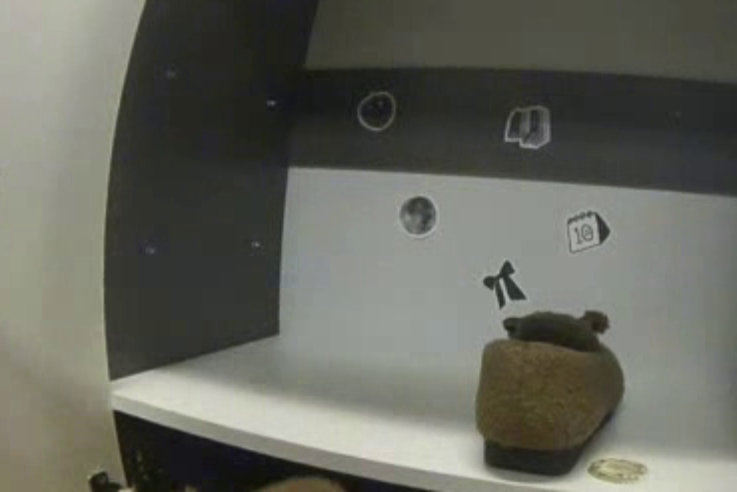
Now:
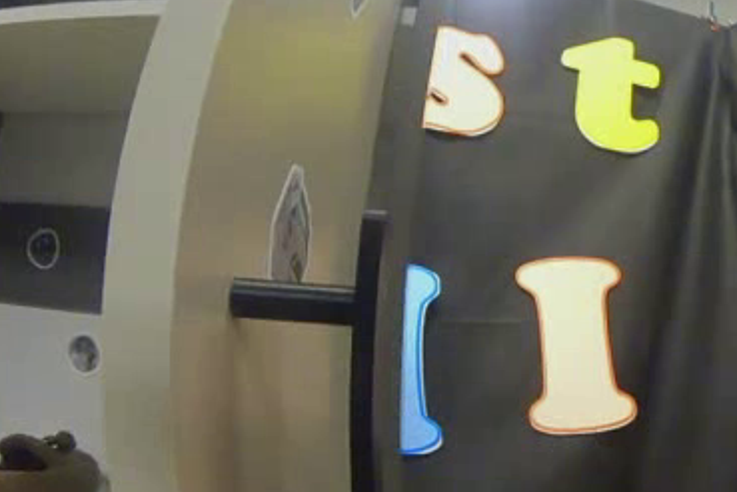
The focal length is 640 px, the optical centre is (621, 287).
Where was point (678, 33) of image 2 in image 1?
out of view
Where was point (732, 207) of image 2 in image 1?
out of view
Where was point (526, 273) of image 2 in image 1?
out of view
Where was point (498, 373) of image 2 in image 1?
out of view
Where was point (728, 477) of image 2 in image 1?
out of view
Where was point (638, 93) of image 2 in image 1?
out of view
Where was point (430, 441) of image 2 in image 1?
out of view
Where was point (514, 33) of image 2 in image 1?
out of view
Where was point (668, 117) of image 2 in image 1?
out of view
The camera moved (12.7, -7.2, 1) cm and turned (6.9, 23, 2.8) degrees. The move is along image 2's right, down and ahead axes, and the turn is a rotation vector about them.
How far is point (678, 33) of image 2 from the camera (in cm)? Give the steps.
Same point in image 1: out of view, so can't triangulate
Estimated depth ≈ 121.8 cm
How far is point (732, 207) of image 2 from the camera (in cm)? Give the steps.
Same point in image 1: out of view, so can't triangulate
Estimated depth ≈ 115.8 cm
